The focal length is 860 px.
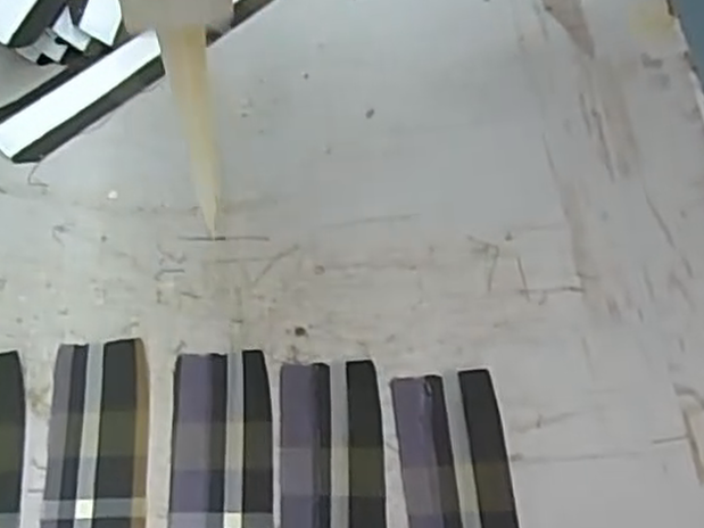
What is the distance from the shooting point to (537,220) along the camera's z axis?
31.8 centimetres

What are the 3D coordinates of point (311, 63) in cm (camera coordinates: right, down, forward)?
(-1.7, -8.2, 34.8)

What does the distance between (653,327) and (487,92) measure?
11.1 centimetres

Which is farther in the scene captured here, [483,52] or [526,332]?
[483,52]

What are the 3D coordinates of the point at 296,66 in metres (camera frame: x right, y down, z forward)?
(-0.023, -0.080, 0.347)

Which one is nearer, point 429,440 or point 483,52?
point 429,440

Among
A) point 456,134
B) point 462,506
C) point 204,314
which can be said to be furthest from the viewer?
point 456,134

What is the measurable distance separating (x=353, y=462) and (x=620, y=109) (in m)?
0.175

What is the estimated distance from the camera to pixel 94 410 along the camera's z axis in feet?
0.900

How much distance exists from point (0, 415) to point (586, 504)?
18.5 cm

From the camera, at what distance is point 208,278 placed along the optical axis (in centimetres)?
30.1

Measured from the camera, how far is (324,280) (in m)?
0.303

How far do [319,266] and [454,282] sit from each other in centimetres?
4.7

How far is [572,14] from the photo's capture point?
1.196 ft

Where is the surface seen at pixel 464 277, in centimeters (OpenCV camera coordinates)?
(3.9, 0.4, 30.6)

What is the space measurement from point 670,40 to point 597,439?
0.578ft

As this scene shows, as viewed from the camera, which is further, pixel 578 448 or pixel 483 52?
pixel 483 52

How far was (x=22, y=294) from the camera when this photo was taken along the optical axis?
293 millimetres

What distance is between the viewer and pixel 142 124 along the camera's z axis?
1.086ft

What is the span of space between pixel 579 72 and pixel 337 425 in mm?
176

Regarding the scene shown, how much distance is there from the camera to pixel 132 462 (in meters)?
0.268

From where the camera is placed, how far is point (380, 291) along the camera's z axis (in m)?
0.302

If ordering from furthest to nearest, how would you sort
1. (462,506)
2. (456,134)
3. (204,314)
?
(456,134)
(204,314)
(462,506)
